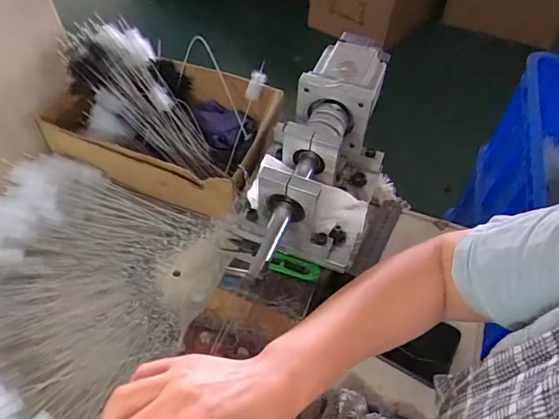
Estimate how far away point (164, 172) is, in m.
0.559
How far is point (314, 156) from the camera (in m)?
0.447
